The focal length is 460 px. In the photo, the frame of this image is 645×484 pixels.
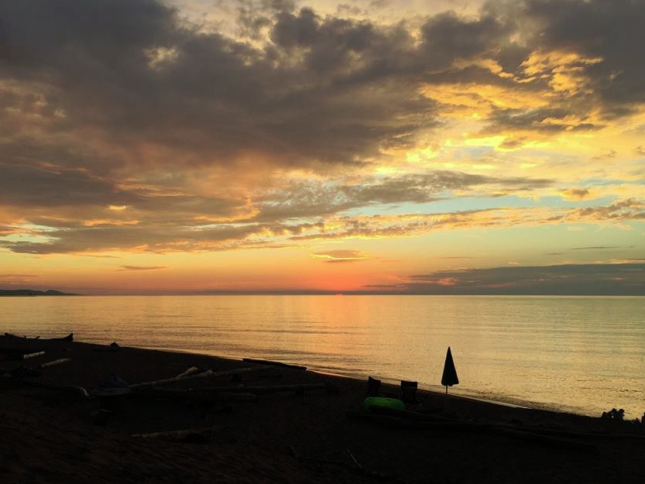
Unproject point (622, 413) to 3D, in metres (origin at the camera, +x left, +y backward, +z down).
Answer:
(-12.86, -20.08, 7.42)

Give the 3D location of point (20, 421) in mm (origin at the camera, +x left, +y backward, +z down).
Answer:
(7169, -10854, 4279)

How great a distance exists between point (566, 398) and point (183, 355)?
29.5 meters

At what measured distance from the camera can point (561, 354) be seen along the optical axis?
179ft

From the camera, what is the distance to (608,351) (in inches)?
2258

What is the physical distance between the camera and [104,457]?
9236 mm

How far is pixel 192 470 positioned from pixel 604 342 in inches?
2829

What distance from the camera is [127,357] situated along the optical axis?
36073mm

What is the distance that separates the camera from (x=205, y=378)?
26204 millimetres

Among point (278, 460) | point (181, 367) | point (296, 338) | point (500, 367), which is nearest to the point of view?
point (278, 460)

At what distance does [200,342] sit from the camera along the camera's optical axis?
205ft

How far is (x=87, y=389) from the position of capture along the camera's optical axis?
23.0 metres

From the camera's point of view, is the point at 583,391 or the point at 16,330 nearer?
the point at 583,391

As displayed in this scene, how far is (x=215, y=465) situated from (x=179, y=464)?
1.06 meters

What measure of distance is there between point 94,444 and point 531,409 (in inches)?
852

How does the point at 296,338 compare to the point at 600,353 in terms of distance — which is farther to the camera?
the point at 296,338

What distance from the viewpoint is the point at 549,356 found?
52.6 m

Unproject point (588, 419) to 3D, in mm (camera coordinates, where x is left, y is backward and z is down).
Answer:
(-11768, -20648, 7873)

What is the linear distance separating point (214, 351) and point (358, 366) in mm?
18260

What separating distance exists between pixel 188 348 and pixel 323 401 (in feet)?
125

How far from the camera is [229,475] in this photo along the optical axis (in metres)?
10.5

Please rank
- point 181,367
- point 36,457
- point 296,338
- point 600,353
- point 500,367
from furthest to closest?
point 296,338
point 600,353
point 500,367
point 181,367
point 36,457

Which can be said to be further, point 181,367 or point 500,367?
point 500,367
